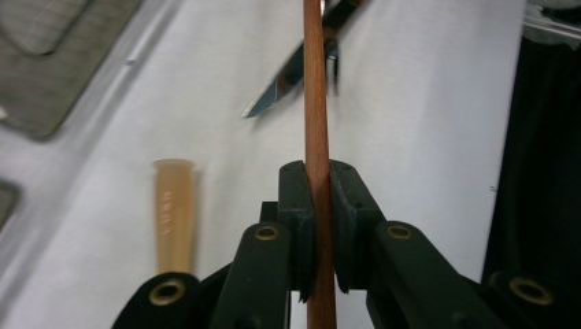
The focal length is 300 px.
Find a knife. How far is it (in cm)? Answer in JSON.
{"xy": [287, 78], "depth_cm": 17.2}
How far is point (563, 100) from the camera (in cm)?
23.5
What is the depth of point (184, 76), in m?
0.182
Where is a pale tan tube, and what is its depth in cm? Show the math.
Position in the image: (174, 178)
Opposite edges: (155, 215), (192, 215)
Size in pixels = 192 − 155 = 37 px
Physical size ≈ 1.7 cm
Depth = focal length × physical size / size in pixels = 300 × 1.7 / 37 = 13.8 cm
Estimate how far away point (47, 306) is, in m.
0.141
